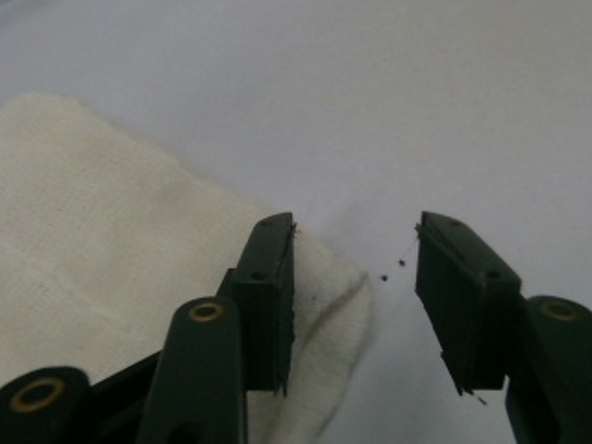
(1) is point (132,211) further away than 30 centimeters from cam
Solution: no
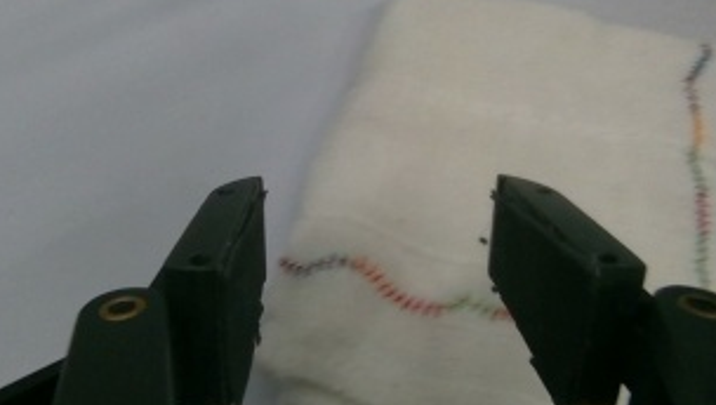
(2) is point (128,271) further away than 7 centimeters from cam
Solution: yes
